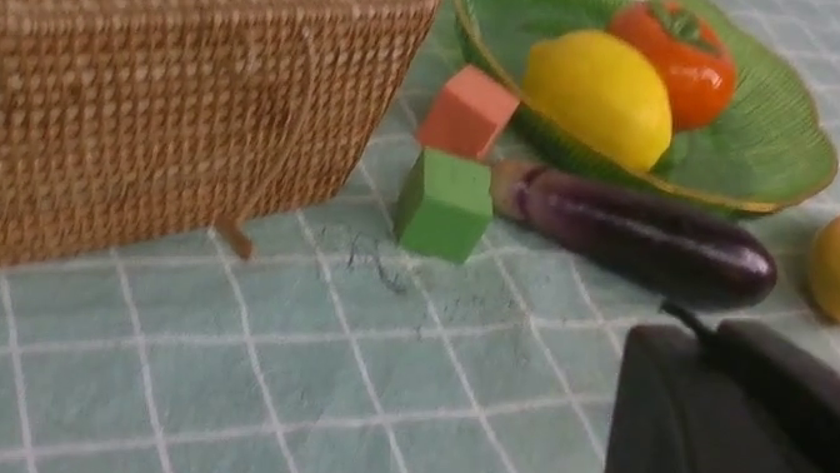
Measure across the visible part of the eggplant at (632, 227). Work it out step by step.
Real size ≈ 4.2 cm
Edges: (616, 273), (645, 193)
Size in pixels = √((645 - 616)² + (273 - 193)²) = 85 px
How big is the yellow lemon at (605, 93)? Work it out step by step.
Real size ≈ 8.7 cm
Edges: (535, 44), (670, 139)
Size in pixels = √((670 - 535)² + (139 - 44)²) = 165 px
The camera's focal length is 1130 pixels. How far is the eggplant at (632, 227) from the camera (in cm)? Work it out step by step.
Depth = focal length · real size / size in pixels = 1130 · 4.2 / 85 = 55.8 cm
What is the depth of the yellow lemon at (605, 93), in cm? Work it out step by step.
Depth = focal length · real size / size in pixels = 1130 · 8.7 / 165 = 59.6 cm
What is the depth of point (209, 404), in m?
0.428
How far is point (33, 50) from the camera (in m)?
0.383
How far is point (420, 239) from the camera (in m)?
0.520
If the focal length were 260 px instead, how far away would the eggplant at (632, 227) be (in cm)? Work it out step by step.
Depth = focal length · real size / size in pixels = 260 · 4.2 / 85 = 12.8 cm
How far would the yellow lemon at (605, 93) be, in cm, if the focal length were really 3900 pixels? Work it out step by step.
Depth = focal length · real size / size in pixels = 3900 · 8.7 / 165 = 205.6 cm
